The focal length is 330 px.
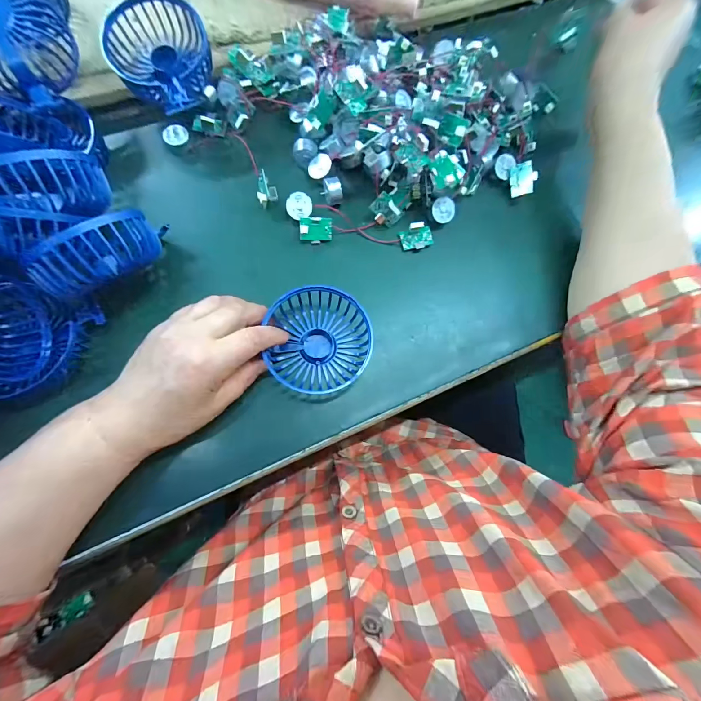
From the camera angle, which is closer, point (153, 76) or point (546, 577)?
point (546, 577)

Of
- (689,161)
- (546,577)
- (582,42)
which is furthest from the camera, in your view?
(689,161)

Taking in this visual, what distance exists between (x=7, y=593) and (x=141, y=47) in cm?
45.3

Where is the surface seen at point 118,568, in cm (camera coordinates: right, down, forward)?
(-37.5, 35.3, 53.3)

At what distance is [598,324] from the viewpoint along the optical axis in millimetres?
281

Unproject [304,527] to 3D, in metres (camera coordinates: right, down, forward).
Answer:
(-0.040, 0.154, 0.285)

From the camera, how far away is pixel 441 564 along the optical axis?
0.21m

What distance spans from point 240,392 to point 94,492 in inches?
4.44

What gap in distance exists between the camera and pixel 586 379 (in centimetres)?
28.0

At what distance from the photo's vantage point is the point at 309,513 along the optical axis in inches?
11.76

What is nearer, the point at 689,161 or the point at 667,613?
the point at 667,613

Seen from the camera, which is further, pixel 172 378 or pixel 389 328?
pixel 389 328

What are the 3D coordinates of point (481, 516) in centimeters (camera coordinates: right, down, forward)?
(9.2, 11.6, 23.1)

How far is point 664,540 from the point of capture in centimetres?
16.7

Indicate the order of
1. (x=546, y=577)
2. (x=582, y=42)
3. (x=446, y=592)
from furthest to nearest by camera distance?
(x=582, y=42), (x=446, y=592), (x=546, y=577)

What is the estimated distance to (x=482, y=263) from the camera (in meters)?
0.34

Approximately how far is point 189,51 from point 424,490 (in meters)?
0.46

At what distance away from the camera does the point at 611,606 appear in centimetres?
16.0

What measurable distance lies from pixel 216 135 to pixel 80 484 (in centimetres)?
33.0

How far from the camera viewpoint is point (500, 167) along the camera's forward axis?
13.16 inches

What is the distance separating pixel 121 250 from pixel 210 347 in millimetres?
107

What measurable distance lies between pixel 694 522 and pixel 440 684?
0.498 ft

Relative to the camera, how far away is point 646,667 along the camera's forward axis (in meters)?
0.13
